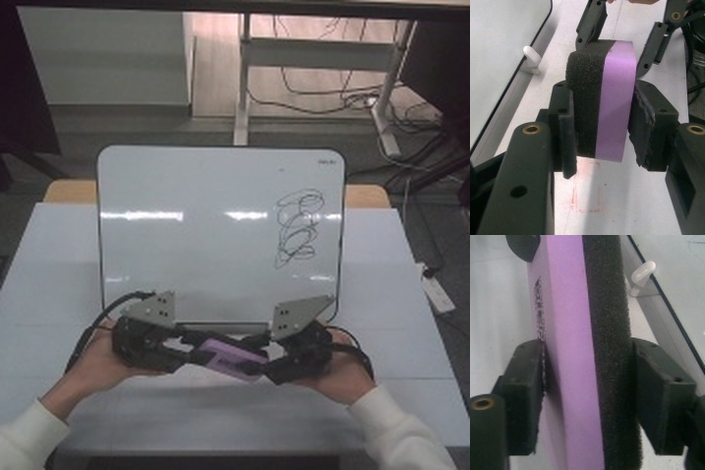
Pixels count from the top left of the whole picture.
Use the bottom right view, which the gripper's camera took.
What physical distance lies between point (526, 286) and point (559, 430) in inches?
7.45

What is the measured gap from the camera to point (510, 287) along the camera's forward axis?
0.249m

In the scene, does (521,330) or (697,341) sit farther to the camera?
(521,330)

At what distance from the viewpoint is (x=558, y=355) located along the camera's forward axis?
87mm

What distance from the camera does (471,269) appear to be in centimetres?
25.9

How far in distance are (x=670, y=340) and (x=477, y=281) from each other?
0.623ft

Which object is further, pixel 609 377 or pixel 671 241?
pixel 671 241

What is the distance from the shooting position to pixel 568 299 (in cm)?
8.7

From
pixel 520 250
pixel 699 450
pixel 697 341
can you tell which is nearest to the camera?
pixel 699 450

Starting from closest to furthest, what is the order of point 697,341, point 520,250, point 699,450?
point 699,450 < point 520,250 < point 697,341

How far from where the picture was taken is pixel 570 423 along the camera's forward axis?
8.7cm

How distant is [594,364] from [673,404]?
27 mm

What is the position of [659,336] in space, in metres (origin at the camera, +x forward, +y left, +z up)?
(0.226, -0.060, 0.013)

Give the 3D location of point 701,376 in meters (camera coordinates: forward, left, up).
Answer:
(0.207, -0.086, -0.018)

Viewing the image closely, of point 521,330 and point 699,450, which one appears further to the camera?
point 521,330

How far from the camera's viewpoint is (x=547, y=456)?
0.559 feet

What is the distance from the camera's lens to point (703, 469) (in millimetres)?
70

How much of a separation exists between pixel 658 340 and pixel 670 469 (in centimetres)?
9.9

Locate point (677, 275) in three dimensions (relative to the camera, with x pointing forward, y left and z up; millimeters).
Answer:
(207, -69, 60)

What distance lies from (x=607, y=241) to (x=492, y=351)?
0.492ft

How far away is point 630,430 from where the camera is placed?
91 mm

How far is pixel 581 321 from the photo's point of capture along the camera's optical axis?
0.088m

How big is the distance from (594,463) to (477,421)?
4.4 centimetres
